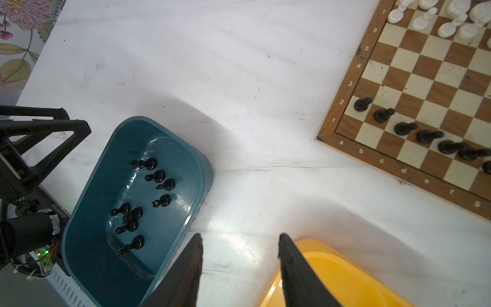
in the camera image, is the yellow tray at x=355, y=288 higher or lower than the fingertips In the camera image, the yellow tray at x=355, y=288 appears lower than the fingertips.
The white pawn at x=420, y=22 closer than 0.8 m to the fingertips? yes
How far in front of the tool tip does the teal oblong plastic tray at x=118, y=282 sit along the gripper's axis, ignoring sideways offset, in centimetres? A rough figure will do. About 9 cm along the axis.
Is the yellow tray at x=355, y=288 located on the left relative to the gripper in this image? no
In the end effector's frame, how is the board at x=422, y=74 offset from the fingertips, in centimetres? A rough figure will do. The TCP reaches the board at x=422, y=74 after a tool-frame translation of 23 cm to the right, 7 cm up and 17 cm forward.
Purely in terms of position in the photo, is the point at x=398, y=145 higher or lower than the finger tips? The point at x=398, y=145 is higher in the photo.
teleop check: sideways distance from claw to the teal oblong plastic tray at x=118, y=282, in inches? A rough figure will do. For the teal oblong plastic tray at x=118, y=282: 7 in to the left.
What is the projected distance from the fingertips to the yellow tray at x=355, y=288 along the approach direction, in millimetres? Roughly 58 mm ahead of the tips.
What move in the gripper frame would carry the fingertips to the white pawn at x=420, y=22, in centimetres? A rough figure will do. The TCP reaches the white pawn at x=420, y=22 after a tool-frame translation of 23 cm to the right, 12 cm up and 19 cm forward.
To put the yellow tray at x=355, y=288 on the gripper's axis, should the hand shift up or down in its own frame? In gripper coordinates, the vertical direction toward the yellow tray at x=355, y=288 is down.
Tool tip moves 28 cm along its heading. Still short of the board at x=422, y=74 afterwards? no
